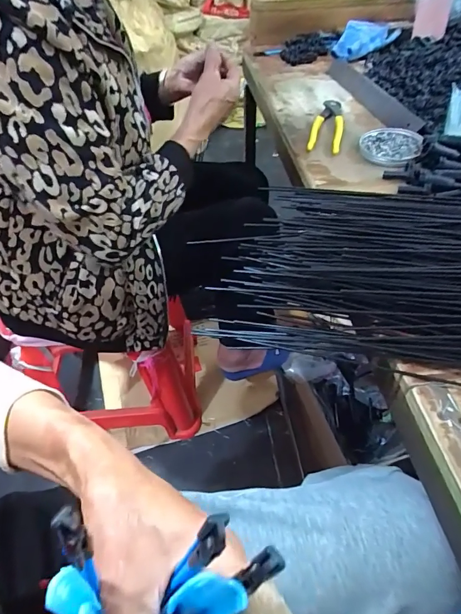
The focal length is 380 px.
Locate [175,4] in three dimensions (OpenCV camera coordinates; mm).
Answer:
(-257, -1403, 1739)

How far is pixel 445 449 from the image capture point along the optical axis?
0.906 feet

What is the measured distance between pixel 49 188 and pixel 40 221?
0.109 meters

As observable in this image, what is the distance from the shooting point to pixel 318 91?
712 mm

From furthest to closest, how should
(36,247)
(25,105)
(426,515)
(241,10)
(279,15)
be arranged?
(241,10), (279,15), (36,247), (25,105), (426,515)

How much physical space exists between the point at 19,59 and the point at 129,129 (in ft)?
0.572

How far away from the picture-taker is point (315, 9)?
33.20 inches

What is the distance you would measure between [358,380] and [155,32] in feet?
5.390

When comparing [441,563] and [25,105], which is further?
[25,105]

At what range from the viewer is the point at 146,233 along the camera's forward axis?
0.528m

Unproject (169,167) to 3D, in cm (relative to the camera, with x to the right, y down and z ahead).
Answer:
(-8.5, -19.4, 52.0)

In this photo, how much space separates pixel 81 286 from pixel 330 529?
0.474 metres

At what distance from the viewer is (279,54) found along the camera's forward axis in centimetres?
83.9

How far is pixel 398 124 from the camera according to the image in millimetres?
575

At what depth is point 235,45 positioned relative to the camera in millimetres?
1875

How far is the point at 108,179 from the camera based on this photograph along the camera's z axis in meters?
0.458

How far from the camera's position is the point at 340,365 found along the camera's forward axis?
0.929 metres

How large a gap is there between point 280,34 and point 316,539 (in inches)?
39.19

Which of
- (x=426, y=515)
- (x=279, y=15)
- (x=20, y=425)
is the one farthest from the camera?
(x=279, y=15)

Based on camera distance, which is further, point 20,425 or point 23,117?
point 23,117

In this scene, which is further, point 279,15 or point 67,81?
point 279,15

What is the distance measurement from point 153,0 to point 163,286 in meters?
1.729

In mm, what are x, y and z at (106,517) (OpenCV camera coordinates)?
(-62, 106, 189)
